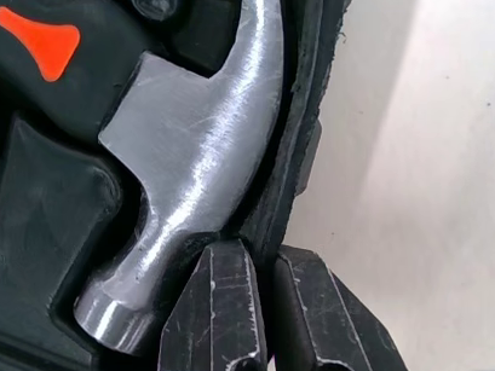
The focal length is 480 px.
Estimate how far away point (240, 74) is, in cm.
9.9
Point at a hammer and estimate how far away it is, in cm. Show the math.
Location: (193, 160)
Opposite edges: (116, 111), (250, 183)
Span in pixels = sqrt((250 - 116)^2 + (183 - 111)^2) = 152 px
Actual span: about 3.5 cm
Depth = focal length * actual span / span in pixels = 480 * 3.5 / 152 = 11.1 cm
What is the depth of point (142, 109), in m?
0.11
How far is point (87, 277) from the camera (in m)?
0.11
